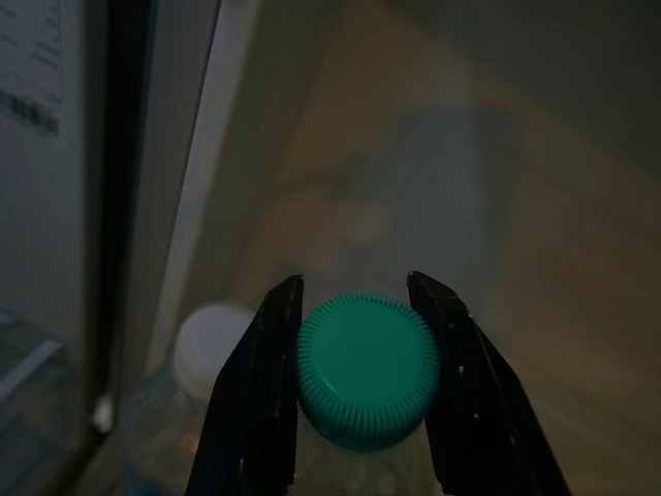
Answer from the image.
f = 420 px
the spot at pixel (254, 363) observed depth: 75 mm
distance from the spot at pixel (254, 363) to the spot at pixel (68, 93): 164 mm
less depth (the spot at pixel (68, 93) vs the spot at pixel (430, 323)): the spot at pixel (430, 323)
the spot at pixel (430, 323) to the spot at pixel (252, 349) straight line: 38 mm
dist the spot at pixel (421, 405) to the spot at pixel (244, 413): 31 mm
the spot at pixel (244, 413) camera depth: 67 mm
